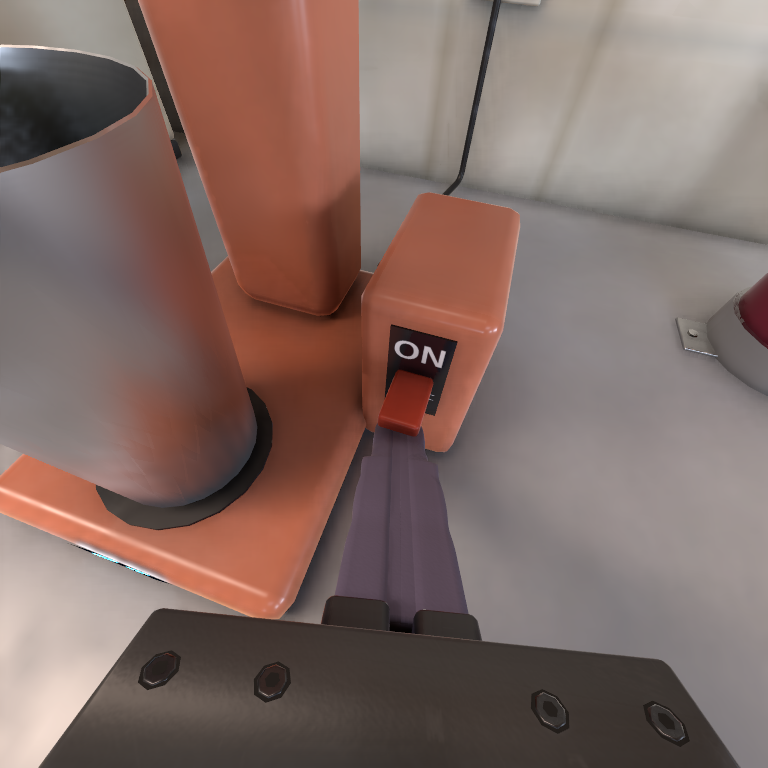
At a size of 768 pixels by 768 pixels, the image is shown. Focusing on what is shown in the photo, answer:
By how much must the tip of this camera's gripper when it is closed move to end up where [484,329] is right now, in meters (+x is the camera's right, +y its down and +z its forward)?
(0.032, -0.046, -0.032)

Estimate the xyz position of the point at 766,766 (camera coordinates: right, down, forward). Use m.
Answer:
(0.159, 0.159, 0.145)

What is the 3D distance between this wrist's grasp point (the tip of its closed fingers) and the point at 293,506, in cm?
6.4

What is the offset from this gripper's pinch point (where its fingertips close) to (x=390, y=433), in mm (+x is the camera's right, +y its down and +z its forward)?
(-4, -4, -19)

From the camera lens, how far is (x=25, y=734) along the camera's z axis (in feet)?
0.46

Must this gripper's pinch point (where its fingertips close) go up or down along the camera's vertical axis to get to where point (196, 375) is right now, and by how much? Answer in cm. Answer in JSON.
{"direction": "up", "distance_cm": 2.8}

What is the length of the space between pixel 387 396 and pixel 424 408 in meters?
0.02

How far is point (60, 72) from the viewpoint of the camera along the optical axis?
0.10m

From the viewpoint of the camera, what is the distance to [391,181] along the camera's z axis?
44.6 centimetres

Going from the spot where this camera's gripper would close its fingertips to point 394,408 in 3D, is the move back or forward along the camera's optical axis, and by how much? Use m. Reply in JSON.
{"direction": "back", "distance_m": 0.020}

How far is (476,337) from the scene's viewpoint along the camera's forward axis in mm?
136

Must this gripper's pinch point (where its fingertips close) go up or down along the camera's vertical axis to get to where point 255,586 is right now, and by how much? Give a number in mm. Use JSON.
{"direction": "down", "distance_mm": 64}

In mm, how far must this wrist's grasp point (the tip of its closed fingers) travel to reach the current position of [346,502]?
63

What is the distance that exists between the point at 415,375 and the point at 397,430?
0.093 feet

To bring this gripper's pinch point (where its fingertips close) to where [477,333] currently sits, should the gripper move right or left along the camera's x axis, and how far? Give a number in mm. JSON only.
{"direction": "right", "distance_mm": 29}

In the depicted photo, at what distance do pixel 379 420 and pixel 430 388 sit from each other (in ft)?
0.09

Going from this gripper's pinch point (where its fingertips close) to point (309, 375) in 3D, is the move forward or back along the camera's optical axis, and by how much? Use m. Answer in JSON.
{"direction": "forward", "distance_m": 0.058}

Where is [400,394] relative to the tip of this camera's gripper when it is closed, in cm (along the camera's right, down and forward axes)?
(0.0, -2.0, -1.5)

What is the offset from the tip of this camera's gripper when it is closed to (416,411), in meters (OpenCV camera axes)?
(0.007, -0.013, -0.020)

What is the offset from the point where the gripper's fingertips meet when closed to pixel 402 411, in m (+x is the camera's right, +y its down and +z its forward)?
(0.001, -0.013, -0.021)
